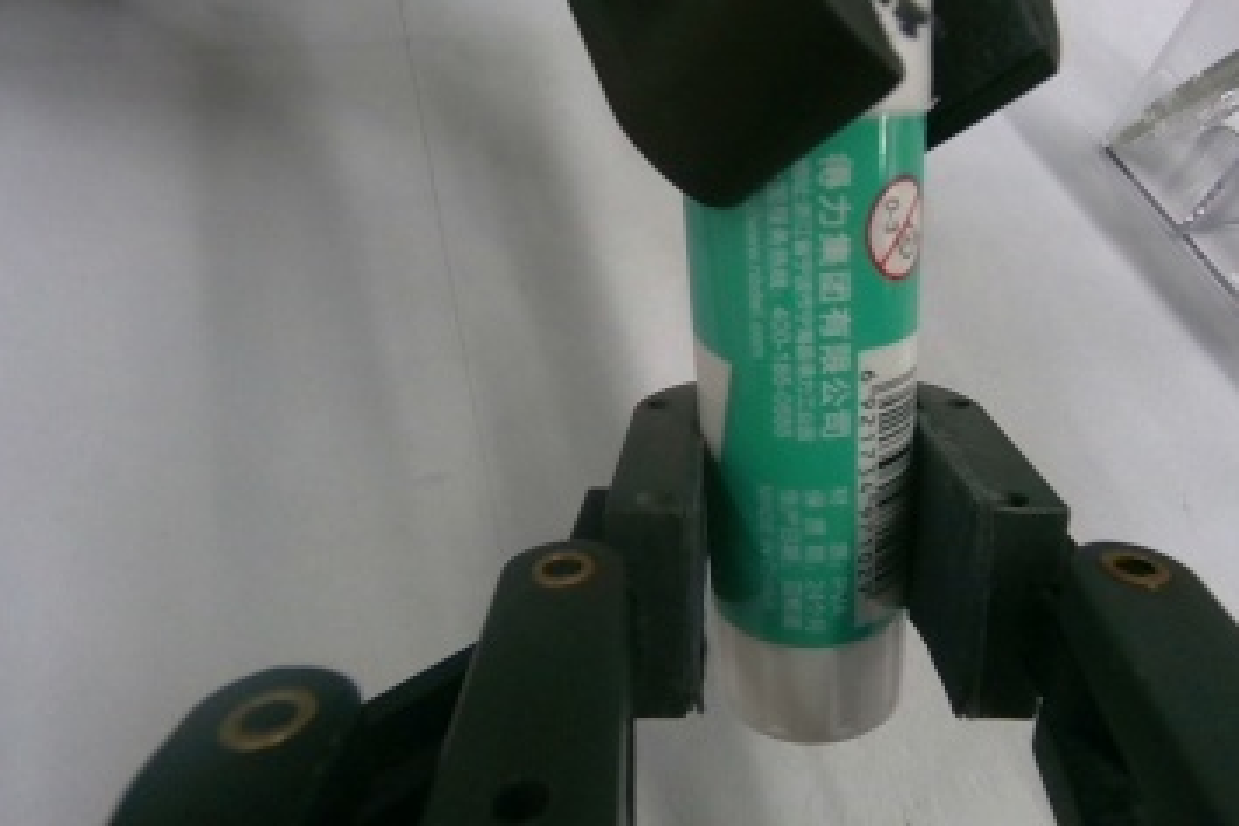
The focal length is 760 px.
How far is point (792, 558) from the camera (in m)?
0.09
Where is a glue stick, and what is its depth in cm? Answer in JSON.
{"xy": [803, 257], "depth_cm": 7.4}
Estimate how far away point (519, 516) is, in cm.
14.6
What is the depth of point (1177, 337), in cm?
19.9
